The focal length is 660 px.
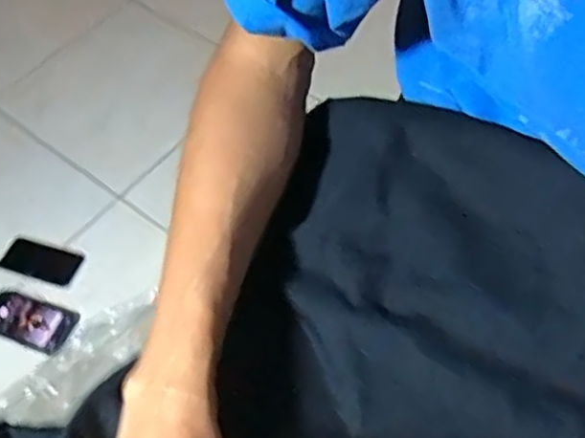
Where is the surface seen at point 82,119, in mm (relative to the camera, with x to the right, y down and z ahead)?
(-410, -196, 1316)

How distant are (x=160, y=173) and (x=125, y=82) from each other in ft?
0.900

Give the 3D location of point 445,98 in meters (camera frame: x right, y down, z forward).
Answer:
(0.111, -0.088, 0.479)

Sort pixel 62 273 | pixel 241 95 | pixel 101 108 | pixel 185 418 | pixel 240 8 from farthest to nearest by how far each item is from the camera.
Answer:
pixel 101 108 > pixel 62 273 > pixel 241 95 > pixel 240 8 > pixel 185 418

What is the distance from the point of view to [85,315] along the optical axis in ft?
3.543

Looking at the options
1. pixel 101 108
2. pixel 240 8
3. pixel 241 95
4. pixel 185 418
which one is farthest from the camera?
pixel 101 108

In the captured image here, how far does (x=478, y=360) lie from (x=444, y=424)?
0.045 meters

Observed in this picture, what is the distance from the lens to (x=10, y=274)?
1.118 meters

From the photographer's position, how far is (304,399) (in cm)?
40.5

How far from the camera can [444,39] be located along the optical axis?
0.426 meters

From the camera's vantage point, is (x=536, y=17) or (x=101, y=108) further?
(x=101, y=108)

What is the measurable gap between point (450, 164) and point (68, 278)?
84.4cm

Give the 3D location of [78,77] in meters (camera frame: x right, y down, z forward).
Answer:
(-0.440, -0.290, 1.380)

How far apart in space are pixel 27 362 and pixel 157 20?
2.676ft

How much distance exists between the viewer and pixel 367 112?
47.1cm

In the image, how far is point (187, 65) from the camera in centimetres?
145.5

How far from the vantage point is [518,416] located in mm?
405

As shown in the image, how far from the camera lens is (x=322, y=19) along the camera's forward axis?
0.399m

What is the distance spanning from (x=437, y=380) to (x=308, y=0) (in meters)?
0.245

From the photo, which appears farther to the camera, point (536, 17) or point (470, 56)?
point (470, 56)

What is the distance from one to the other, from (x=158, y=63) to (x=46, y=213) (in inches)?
16.96

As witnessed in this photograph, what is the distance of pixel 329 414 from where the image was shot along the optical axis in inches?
15.83

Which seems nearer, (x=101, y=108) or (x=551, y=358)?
(x=551, y=358)
